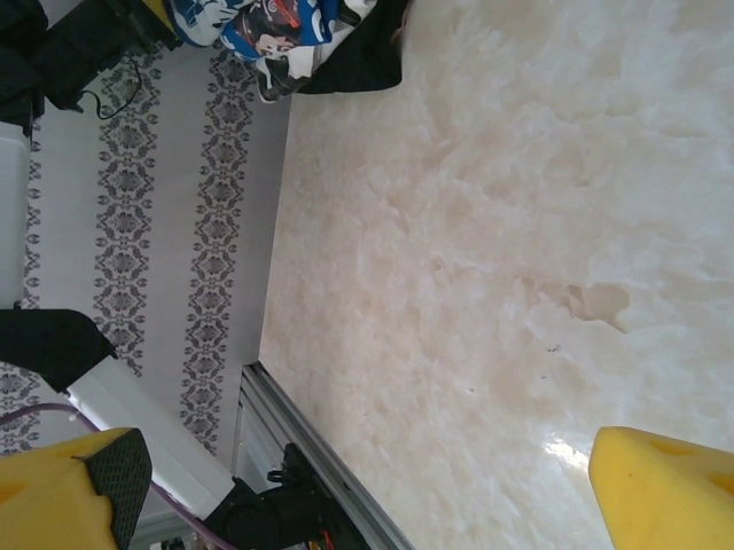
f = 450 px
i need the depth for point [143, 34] The depth is 48.4 cm.
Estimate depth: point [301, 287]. I'd estimate 62.0 cm.
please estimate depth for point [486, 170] The depth is 35.4 cm.
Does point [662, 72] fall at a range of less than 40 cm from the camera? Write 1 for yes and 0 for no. 1
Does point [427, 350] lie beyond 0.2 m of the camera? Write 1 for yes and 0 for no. 1
